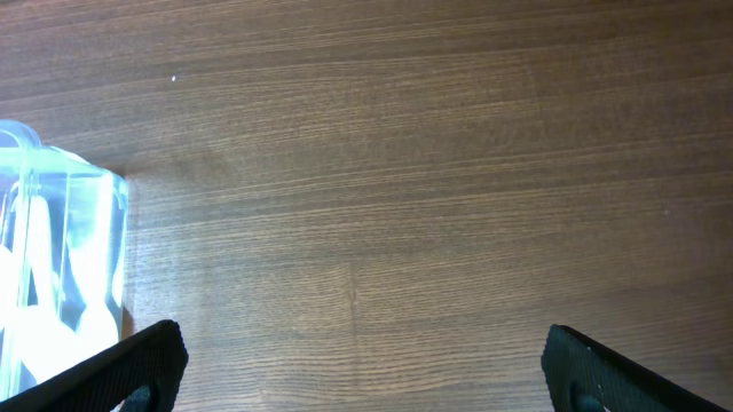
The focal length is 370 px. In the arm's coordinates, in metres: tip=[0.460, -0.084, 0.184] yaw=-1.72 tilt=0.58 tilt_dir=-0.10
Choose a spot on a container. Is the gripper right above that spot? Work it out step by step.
Container: pixel (62, 195)
Where the gripper would land: (371, 287)
Gap right in the image ≈ -0.260 m
Gap up in the image ≈ 0.073 m
Image right, in the arm's axes = (cos(yaw), sin(yaw)) = (cos(-1.72), sin(-1.72)) = (-0.149, -0.989)
Image up, in the arm's axes = (-sin(yaw), cos(yaw)) = (0.989, -0.149)
Move = gap right × image right + gap up × image up = -0.260 × (-0.149, -0.989) + 0.073 × (0.989, -0.149) = (0.111, 0.246) m
Target = tip + move = (0.460, -0.084) + (0.111, 0.246) = (0.571, 0.162) m
Length of the move = √(0.111² + 0.246²) = 0.270 m
Lined up (within 0.02 m)? 0.270 ≥ 0.02, so no
